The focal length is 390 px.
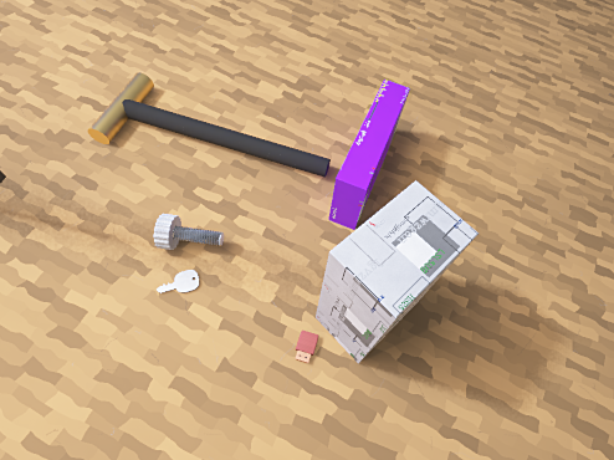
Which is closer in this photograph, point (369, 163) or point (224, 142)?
point (369, 163)

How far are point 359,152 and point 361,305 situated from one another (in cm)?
19.3

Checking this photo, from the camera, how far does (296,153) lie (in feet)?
1.631

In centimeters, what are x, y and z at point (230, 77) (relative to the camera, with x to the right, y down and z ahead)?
(-11.3, -22.9, 59.3)

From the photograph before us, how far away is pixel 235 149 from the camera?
1.687 ft

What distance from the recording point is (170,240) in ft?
1.423

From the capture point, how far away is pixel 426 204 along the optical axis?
30.1 centimetres

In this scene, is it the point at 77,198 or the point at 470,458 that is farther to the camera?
the point at 77,198

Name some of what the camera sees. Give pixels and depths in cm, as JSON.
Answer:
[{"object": "plug", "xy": [306, 346], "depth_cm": 40.0}, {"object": "bolt", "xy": [174, 231], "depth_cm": 43.7}, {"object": "box", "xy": [367, 154], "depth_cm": 42.2}, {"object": "key", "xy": [182, 282], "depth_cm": 43.3}]

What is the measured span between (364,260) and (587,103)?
0.592 meters

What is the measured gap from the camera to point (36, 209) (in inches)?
18.58

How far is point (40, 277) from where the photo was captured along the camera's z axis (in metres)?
0.433

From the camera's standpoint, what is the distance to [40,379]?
1.266ft

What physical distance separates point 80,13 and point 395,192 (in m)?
0.572

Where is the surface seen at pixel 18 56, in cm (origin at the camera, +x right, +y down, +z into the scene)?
(-40.7, -24.7, 59.0)

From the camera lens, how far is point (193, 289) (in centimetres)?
43.0

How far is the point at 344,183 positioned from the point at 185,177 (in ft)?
0.703

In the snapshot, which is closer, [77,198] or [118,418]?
[118,418]
